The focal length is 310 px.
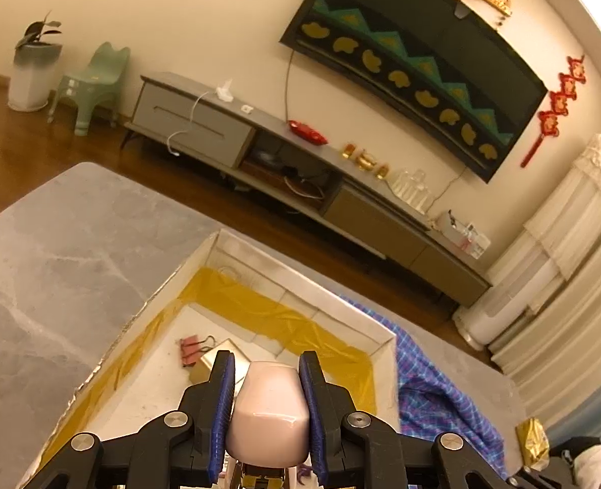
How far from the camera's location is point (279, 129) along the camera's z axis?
1429 mm

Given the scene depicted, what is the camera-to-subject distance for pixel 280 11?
130.8 centimetres

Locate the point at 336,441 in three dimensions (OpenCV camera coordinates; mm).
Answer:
(11, 50, 69)

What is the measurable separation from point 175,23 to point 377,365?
187.3cm

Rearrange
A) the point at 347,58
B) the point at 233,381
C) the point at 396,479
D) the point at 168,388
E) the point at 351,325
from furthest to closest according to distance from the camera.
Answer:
the point at 347,58, the point at 351,325, the point at 168,388, the point at 233,381, the point at 396,479

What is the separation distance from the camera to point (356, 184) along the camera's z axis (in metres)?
1.47

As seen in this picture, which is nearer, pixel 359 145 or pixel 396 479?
pixel 396 479

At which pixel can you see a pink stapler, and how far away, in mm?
[266,425], 77 mm

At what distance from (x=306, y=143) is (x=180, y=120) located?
2.017ft

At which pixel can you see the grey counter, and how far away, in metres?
(16, 248), 0.261 metres

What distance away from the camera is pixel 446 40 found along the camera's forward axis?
4.042 ft

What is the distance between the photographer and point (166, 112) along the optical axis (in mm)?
1306

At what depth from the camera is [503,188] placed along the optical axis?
1720 millimetres

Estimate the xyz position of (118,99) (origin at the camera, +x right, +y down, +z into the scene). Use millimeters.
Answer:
(-1077, -938, 1537)

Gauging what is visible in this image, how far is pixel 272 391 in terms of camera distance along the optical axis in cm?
9.0

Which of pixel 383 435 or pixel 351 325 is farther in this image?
pixel 351 325

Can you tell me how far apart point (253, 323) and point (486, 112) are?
5.725 ft

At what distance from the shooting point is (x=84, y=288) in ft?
0.94

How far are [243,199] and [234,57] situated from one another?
80.4 centimetres
